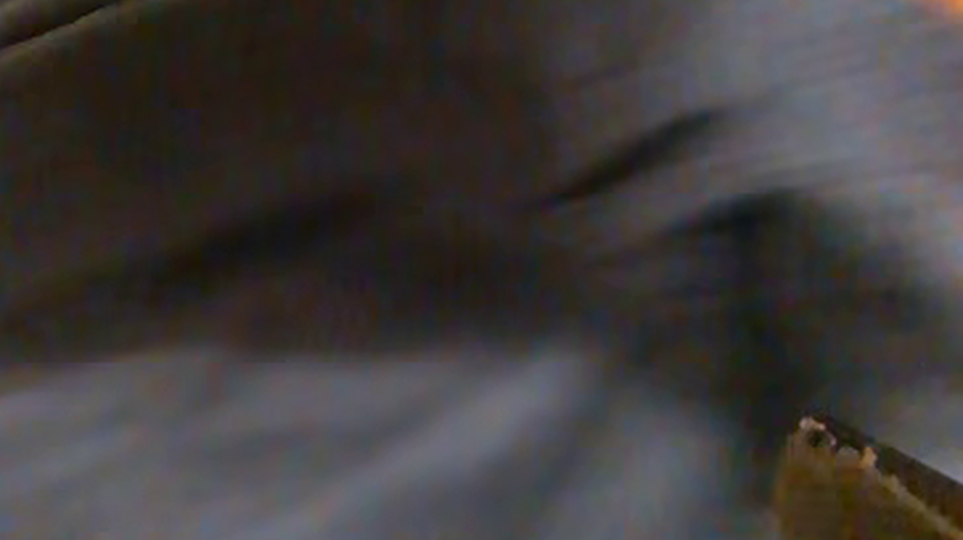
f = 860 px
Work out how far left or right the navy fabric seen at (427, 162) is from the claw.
1.2 cm to the right
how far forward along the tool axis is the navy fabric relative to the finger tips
Approx. 10.7 cm
